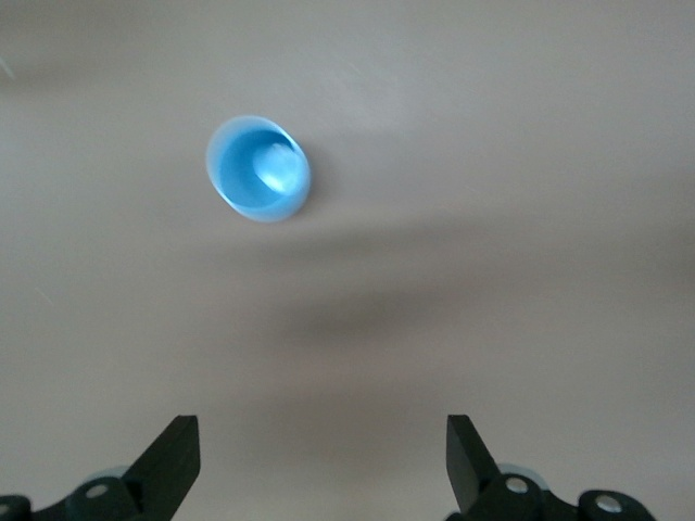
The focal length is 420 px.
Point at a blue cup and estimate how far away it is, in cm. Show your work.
Position in the image: (258, 170)
Endpoints: (218, 129), (298, 208)
Apparent size = sqrt((298 - 218)^2 + (208 - 129)^2) = 112 px
Real size: about 11.8 cm
Depth = focal length * real size / apparent size = 420 * 11.8 / 112 = 44.2 cm
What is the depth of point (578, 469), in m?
0.502
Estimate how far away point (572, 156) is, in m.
0.431
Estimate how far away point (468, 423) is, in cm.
14.0
